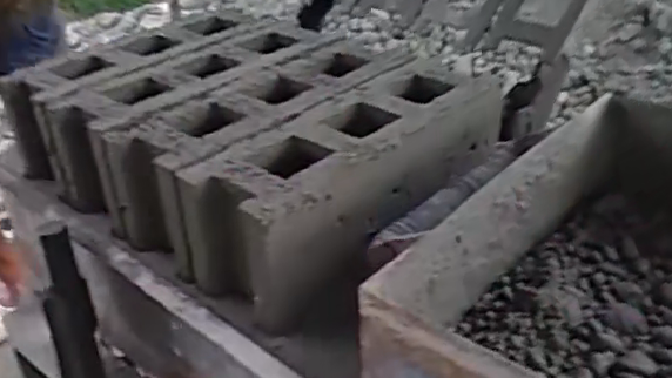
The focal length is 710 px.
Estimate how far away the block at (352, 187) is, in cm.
81.1
